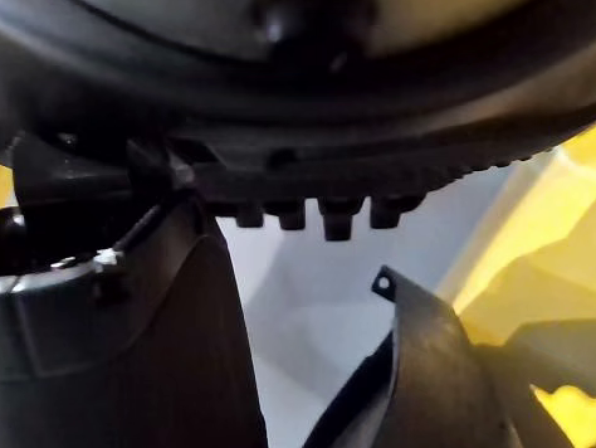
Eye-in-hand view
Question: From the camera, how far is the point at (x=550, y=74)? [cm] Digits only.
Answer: 4.8

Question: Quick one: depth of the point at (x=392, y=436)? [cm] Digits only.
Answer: 6.6

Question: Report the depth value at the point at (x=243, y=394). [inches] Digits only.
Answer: 2.6

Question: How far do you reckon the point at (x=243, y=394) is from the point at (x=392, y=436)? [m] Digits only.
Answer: 0.028

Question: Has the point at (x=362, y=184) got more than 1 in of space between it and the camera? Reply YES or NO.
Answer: YES.

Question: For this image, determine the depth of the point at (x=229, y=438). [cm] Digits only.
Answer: 6.0

